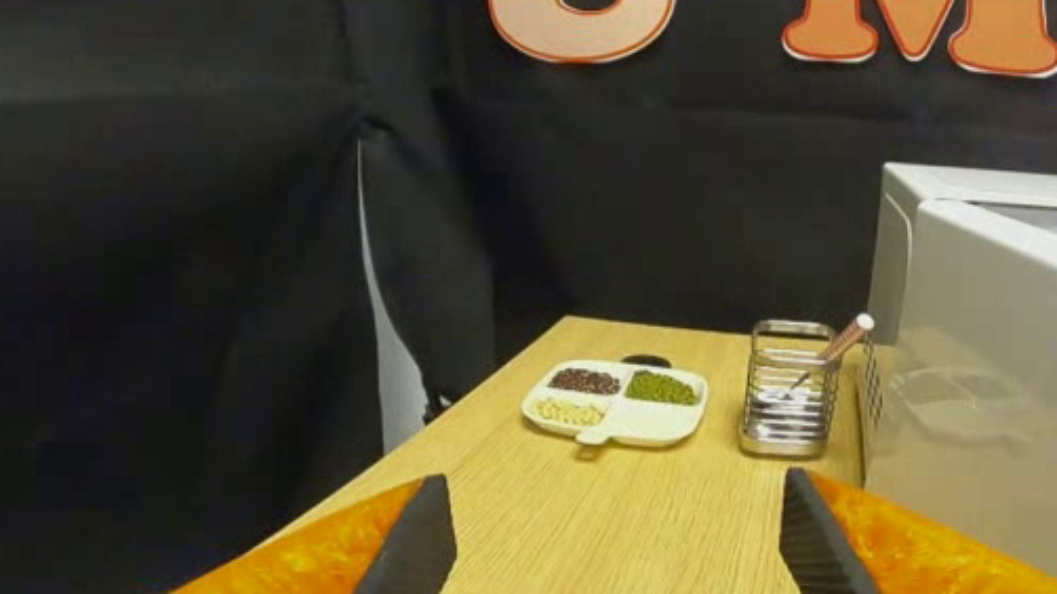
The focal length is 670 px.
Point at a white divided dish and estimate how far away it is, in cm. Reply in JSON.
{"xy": [651, 424], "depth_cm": 54.0}
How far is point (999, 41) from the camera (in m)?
0.709
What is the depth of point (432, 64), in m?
1.008
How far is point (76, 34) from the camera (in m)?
0.539
